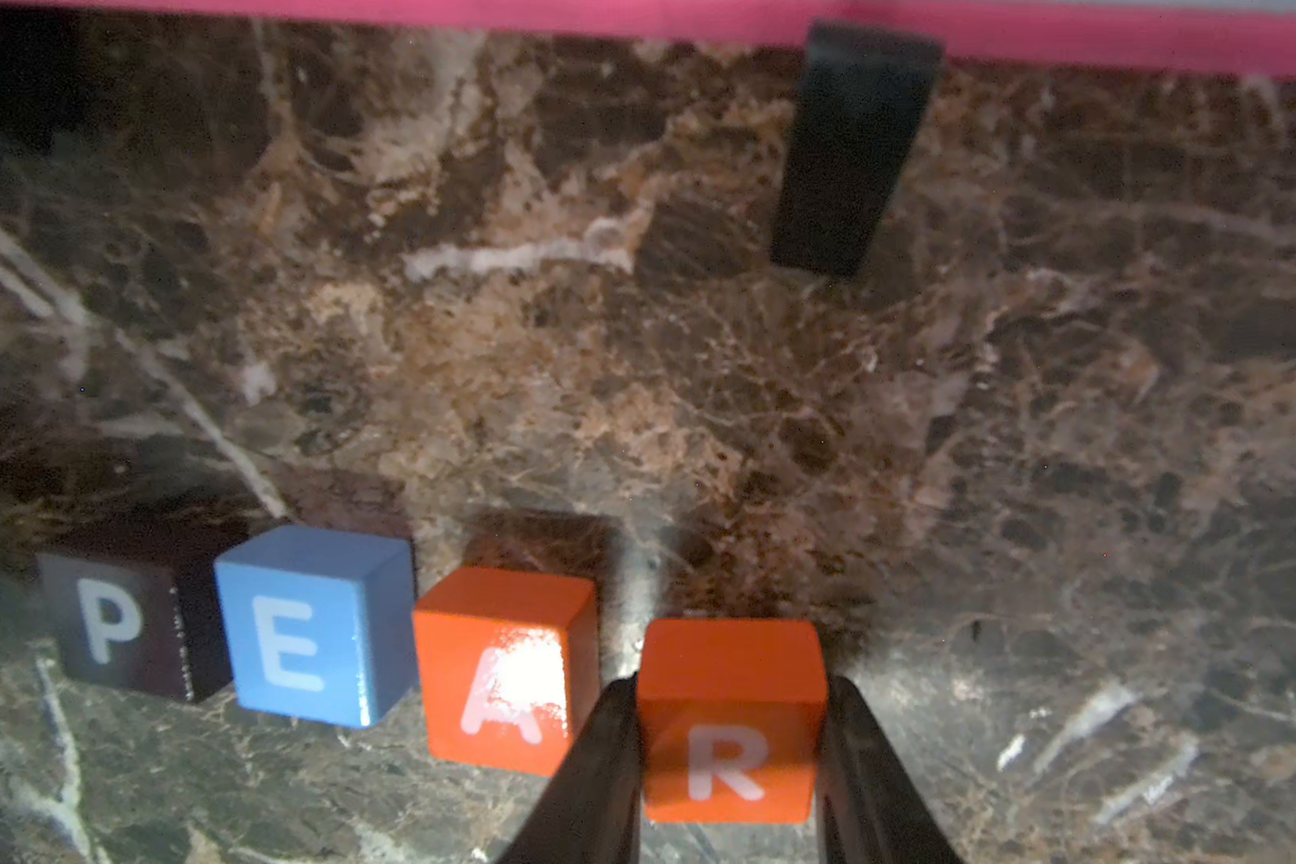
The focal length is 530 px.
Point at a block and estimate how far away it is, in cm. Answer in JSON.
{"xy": [729, 676], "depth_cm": 8.4}
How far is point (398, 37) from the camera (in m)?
0.087
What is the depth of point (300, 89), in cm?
9.1
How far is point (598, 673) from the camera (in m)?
0.108
